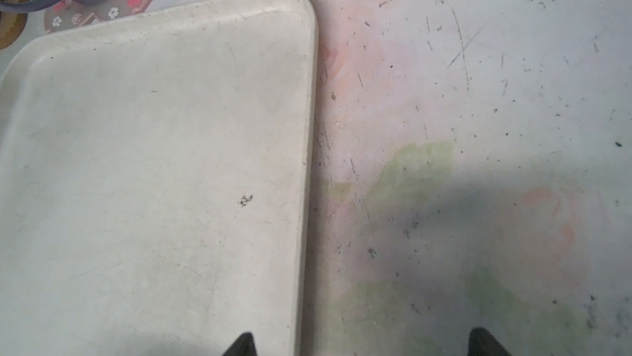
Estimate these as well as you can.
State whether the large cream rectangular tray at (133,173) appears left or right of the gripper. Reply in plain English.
The answer is left.
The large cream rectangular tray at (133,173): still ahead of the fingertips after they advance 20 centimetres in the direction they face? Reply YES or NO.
NO.
